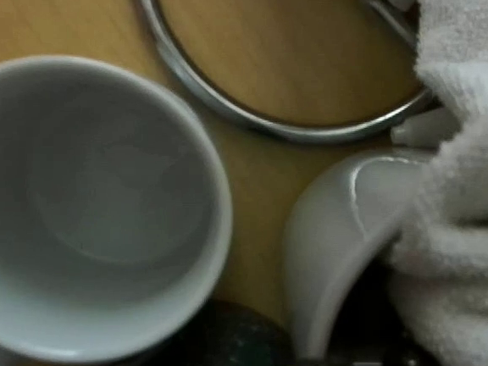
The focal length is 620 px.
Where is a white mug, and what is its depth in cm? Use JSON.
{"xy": [63, 197], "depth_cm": 22.4}
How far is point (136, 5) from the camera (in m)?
0.217
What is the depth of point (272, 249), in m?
0.246
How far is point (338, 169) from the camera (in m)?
0.226
